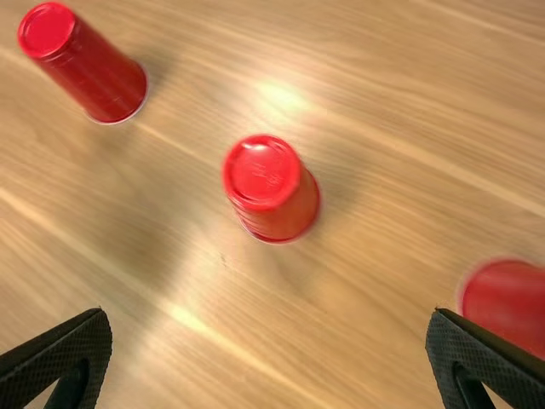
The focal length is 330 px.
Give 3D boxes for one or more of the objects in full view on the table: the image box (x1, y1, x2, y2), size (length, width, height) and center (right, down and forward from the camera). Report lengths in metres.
red plastic cup: [223, 135, 320, 244], [0.075, 0.073, 0.115], [0.006, -0.008, 0.308] m
red plastic cup: [18, 3, 147, 124], [0.076, 0.075, 0.112], [-0.205, -0.148, 0.367] m

